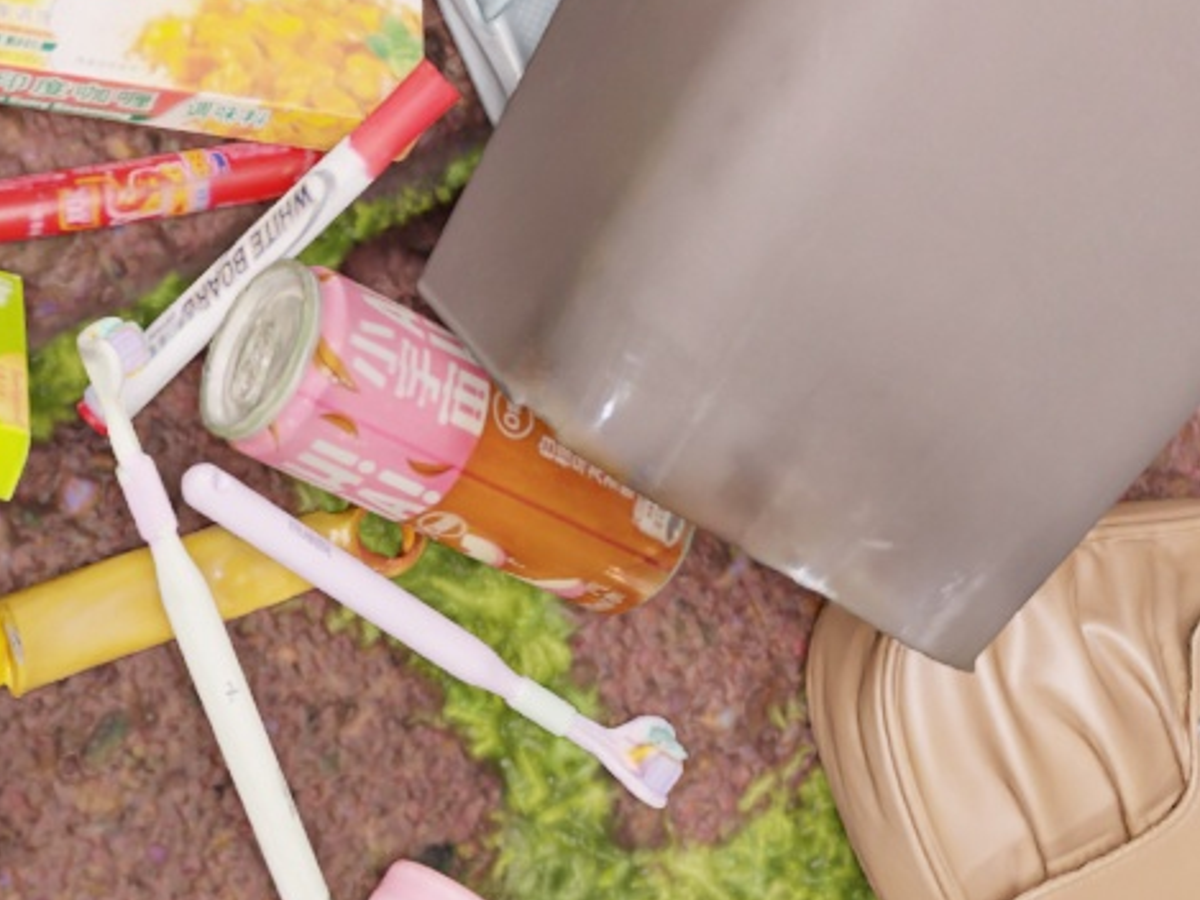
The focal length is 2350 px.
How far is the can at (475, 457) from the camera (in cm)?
68.6
